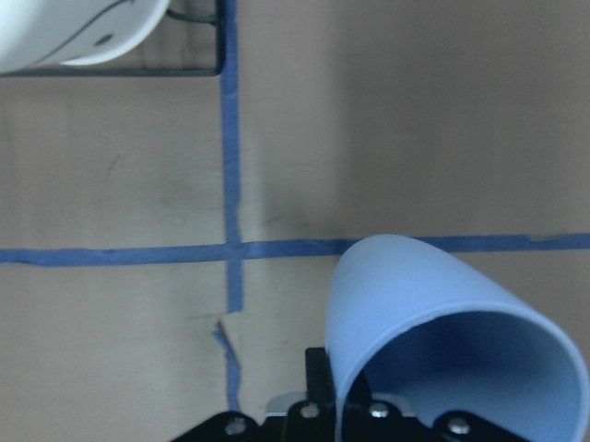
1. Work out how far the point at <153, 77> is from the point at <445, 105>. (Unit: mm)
~172 millimetres
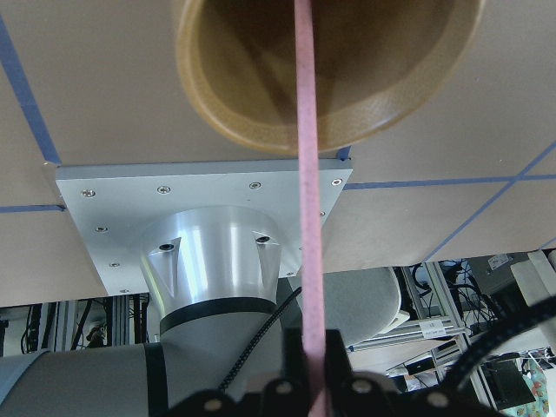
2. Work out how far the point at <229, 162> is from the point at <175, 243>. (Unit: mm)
~95 millimetres
